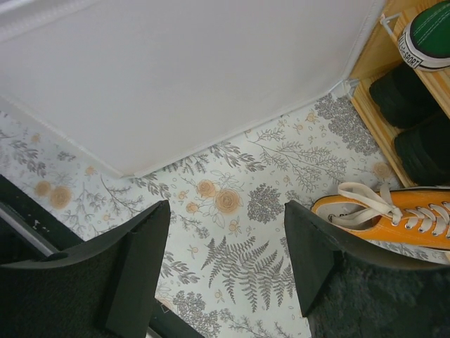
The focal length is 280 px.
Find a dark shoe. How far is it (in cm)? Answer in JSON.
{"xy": [422, 147], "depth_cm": 36.2}
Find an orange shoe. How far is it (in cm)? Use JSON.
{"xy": [410, 216], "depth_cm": 33.9}
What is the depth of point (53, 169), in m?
0.49
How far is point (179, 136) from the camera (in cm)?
38.9
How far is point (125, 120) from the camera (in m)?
0.31
